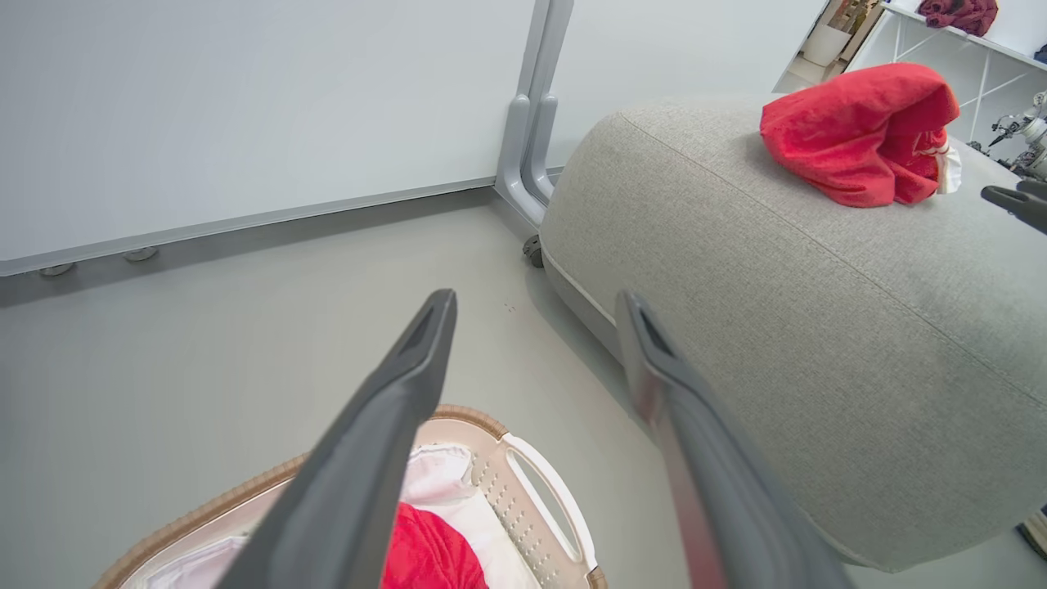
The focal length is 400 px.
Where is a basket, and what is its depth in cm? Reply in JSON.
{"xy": [561, 561], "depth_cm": 31.1}
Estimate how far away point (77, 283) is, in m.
0.493
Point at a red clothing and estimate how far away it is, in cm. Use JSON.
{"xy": [852, 129], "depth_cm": 34.5}
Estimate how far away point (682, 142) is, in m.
0.432
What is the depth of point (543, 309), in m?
0.670
